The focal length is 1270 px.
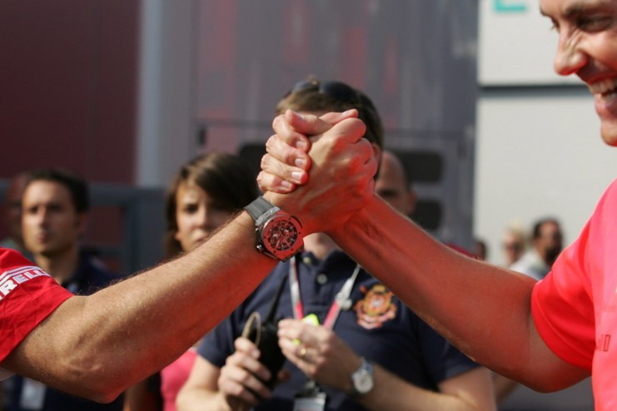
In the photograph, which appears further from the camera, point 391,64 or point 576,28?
point 391,64

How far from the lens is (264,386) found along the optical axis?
2.80 meters

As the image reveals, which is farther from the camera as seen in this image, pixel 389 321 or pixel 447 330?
pixel 389 321

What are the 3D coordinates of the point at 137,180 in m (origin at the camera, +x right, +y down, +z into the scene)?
(-0.67, -0.10, 5.02)

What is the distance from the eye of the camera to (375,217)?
7.80 ft

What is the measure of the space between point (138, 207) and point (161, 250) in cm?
32

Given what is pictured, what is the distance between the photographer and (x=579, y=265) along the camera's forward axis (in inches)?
82.8

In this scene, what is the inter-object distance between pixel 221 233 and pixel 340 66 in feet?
9.87

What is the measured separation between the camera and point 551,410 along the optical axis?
5.49 meters

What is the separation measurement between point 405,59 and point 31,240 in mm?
1683

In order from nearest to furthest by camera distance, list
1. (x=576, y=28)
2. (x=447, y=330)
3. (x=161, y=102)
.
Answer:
(x=576, y=28) < (x=447, y=330) < (x=161, y=102)

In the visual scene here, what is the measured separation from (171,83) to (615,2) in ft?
10.8

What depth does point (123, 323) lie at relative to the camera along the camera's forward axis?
76.3 inches

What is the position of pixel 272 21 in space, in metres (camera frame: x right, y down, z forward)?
(-0.14, -0.73, 5.04)

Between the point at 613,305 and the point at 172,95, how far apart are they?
3279 millimetres

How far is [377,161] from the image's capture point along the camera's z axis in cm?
265

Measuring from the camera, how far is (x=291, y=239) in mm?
2238

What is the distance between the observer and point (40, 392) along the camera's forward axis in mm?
4482

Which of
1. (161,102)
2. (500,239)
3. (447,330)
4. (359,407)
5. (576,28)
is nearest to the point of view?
(576,28)

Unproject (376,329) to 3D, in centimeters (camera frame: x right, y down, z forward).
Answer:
(15, 28, 286)

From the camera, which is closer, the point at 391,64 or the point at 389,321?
the point at 389,321

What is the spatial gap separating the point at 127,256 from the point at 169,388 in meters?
1.31

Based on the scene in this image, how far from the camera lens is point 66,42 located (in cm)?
504
